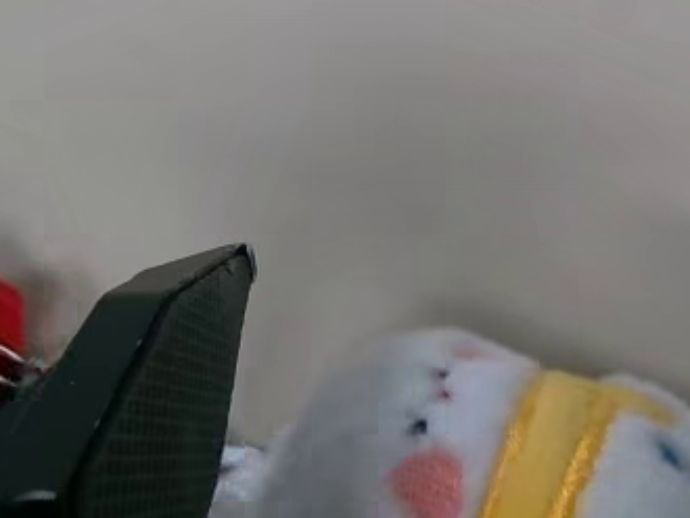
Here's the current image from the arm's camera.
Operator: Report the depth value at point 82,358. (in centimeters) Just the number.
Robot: 7.4
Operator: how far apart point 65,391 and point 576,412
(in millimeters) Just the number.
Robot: 64
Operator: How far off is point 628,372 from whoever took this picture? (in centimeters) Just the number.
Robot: 11.9
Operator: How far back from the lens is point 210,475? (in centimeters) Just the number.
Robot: 9.0
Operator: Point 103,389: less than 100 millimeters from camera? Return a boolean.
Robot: True
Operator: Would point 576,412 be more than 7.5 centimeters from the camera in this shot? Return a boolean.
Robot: True
